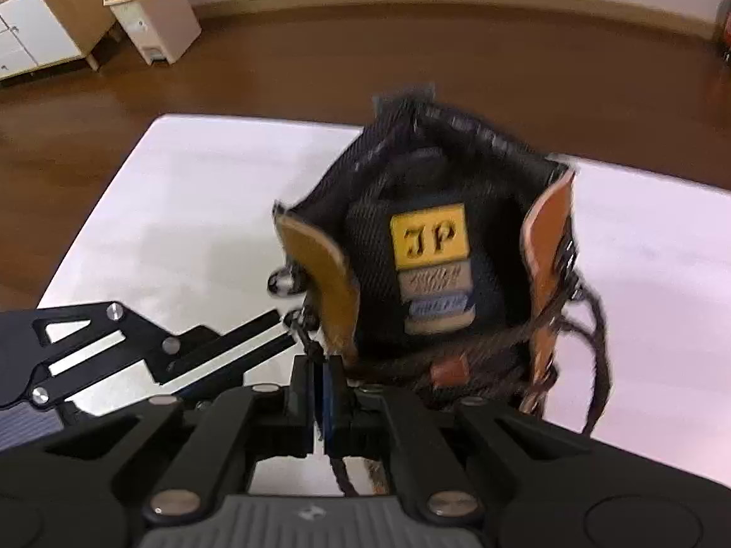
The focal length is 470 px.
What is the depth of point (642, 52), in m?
1.259
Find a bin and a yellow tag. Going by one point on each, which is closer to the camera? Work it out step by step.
Bin: at (148, 2), depth ≈ 165.5 cm
Yellow tag: at (429, 236), depth ≈ 16.8 cm
Compare the depths: 16.8 < 165.5
Closer: yellow tag
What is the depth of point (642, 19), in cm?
130.8
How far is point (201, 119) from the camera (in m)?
0.503
